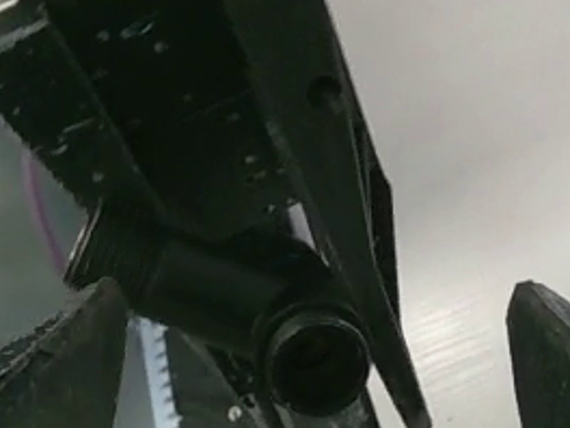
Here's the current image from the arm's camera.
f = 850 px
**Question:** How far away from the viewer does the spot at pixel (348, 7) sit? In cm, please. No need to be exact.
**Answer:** 68 cm.

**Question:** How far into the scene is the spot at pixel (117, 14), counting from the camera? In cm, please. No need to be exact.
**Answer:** 19 cm.

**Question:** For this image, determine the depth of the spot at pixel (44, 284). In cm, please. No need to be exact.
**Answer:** 63 cm.

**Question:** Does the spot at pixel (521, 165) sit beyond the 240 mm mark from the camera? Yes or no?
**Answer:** Yes.

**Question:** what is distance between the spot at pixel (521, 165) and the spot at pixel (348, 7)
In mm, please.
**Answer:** 216 mm.

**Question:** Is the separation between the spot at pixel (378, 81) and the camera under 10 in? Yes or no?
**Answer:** No.

